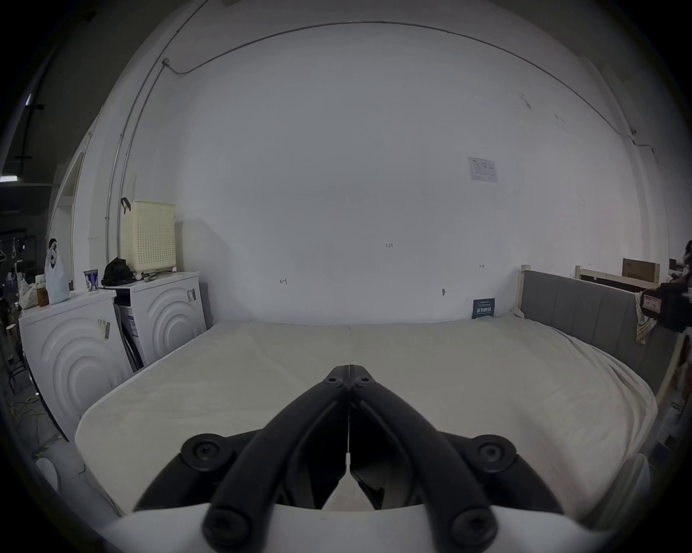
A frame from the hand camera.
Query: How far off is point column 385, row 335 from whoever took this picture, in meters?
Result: About 1.006 m from the camera.
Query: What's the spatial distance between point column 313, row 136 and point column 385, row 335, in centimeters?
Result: About 126.1 cm.
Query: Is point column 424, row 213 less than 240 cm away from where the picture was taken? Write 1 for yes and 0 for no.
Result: 1
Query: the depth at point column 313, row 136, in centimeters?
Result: 109.4 cm.
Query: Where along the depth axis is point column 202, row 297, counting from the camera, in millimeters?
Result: It's 1310 mm away.
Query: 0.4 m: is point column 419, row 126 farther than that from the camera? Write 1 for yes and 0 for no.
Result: 1
